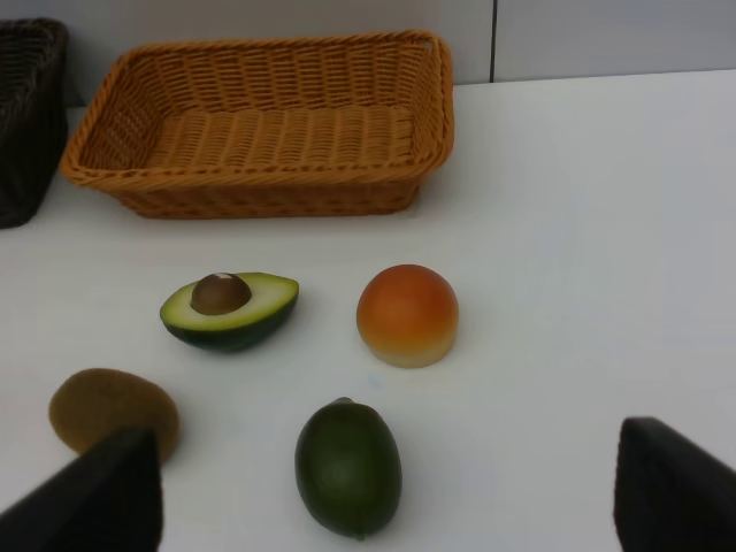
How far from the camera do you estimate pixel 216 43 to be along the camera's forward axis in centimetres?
63.5

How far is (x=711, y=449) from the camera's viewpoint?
0.411 m

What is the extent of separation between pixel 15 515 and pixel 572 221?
0.504 m

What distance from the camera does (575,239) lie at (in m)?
0.531

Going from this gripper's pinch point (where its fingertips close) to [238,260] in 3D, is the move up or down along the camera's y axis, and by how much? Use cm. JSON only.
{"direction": "up", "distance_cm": 4.3}

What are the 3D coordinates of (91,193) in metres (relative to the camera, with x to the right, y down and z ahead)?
(-0.239, -0.071, 0.604)

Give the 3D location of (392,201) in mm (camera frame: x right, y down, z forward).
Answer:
(17, -59, 545)

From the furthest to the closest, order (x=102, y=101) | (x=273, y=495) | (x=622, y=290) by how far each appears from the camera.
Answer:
(x=102, y=101), (x=622, y=290), (x=273, y=495)

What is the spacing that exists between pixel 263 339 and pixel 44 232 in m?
0.227

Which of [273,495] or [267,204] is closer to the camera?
[273,495]

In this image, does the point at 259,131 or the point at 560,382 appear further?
the point at 259,131

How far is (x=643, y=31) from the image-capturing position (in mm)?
650

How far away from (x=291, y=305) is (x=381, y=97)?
284 mm

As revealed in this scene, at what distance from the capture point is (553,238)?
1.748 feet

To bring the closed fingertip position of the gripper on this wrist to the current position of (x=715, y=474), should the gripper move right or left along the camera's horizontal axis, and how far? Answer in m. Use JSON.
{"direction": "right", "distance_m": 0.044}

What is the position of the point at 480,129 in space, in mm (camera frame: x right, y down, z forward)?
(99, -133, 633)

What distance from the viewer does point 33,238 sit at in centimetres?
57.0

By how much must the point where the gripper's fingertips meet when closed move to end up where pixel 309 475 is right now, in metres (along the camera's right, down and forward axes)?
(-0.033, 0.071, 0.236)

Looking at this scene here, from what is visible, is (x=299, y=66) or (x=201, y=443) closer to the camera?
(x=201, y=443)

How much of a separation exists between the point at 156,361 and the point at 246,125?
0.912 ft

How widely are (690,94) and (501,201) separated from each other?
0.231m

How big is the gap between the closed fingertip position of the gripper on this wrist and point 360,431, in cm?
24.9

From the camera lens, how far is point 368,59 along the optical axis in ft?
2.096

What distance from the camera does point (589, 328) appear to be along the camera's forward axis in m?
0.473

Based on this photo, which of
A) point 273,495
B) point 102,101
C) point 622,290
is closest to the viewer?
point 273,495

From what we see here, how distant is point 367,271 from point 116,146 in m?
0.249

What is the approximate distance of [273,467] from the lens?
1.365 feet
